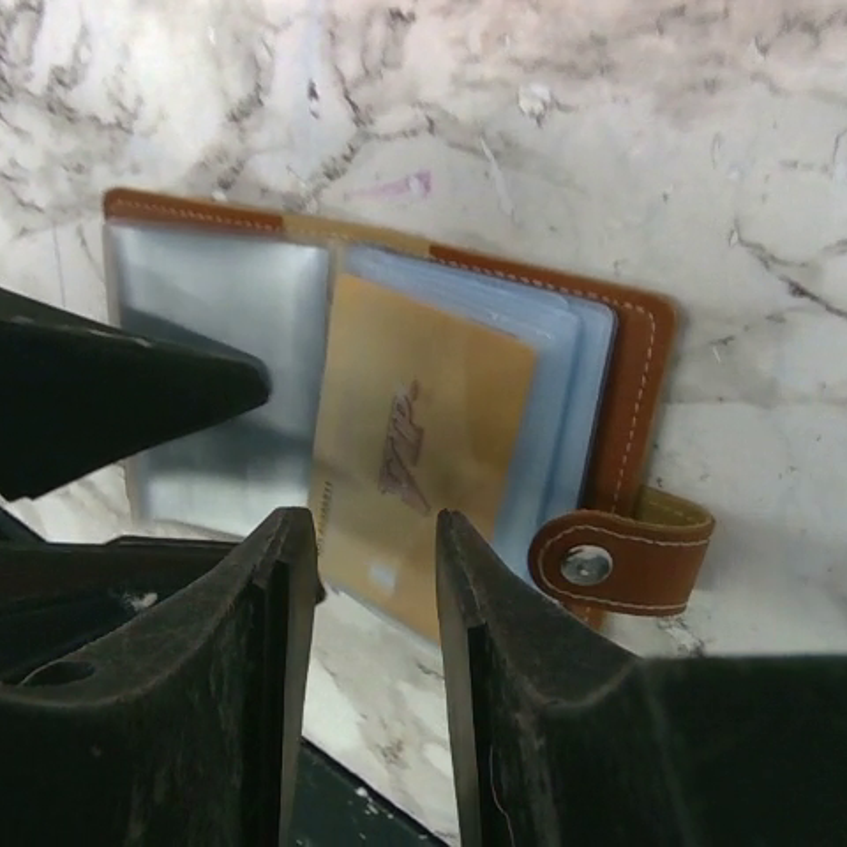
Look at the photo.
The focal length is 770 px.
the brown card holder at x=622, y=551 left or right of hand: right
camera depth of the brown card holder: 6.0 inches
